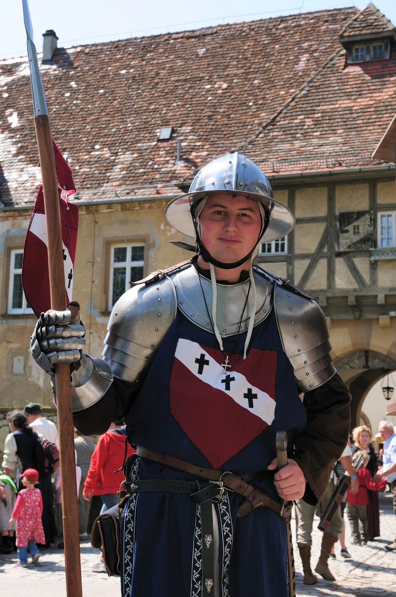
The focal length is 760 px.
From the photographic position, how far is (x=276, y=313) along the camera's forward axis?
107 inches

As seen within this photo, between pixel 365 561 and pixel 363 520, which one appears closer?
pixel 365 561

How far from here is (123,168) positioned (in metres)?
18.2

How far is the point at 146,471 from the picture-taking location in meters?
2.51

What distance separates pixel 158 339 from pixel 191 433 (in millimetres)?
367

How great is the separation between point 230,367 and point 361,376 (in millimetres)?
19556

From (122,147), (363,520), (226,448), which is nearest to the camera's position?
(226,448)

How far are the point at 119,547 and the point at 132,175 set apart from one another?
1585 cm

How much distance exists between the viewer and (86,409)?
97.4 inches

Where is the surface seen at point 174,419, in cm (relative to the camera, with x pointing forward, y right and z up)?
(245, -8, -39)

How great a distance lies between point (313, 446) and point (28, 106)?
20204mm

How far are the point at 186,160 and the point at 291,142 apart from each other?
9.17 feet

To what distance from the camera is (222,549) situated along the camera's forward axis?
238 centimetres

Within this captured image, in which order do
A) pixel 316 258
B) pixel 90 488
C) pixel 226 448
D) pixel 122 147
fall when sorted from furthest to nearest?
1. pixel 122 147
2. pixel 316 258
3. pixel 90 488
4. pixel 226 448

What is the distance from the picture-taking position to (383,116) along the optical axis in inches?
630

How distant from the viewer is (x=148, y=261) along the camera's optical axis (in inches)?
677

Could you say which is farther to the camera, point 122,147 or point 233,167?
point 122,147

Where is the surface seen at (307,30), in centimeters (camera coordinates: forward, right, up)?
(1991, 290, 705)

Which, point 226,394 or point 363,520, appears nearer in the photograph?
point 226,394

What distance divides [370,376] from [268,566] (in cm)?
1978

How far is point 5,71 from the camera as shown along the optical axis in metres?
23.0

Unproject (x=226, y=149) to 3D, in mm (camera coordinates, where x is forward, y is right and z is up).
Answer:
(17562, 668, 3461)

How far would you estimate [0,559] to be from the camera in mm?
8000
